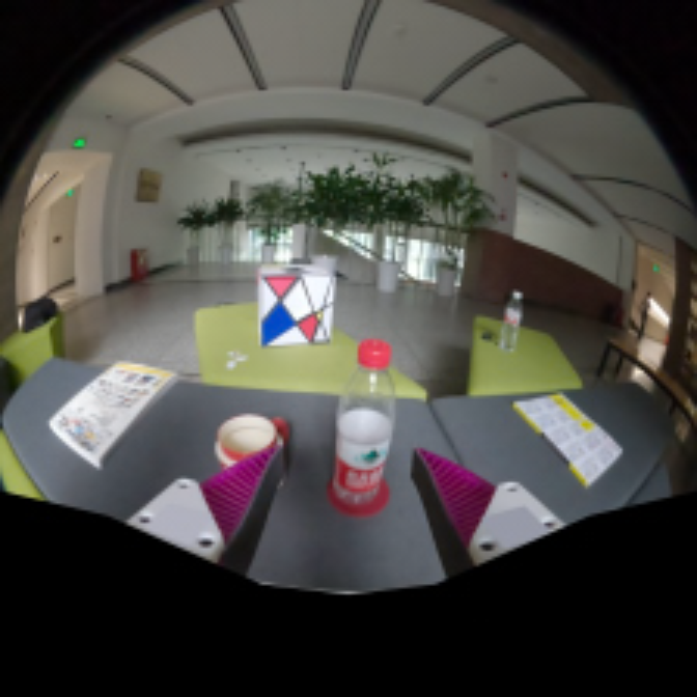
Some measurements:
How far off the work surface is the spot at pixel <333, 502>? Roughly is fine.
roughly 0.00 metres
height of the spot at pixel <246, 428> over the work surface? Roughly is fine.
roughly 0.07 metres
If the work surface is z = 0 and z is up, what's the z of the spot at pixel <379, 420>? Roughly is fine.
roughly 0.16 metres
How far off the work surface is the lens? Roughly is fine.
roughly 0.33 metres
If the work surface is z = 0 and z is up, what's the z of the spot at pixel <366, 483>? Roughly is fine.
roughly 0.06 metres
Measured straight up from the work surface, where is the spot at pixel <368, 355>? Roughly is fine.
roughly 0.22 metres
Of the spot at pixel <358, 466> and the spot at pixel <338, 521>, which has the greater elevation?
the spot at pixel <358, 466>
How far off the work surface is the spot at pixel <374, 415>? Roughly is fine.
roughly 0.17 metres
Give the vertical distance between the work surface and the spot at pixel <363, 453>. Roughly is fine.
roughly 0.12 metres
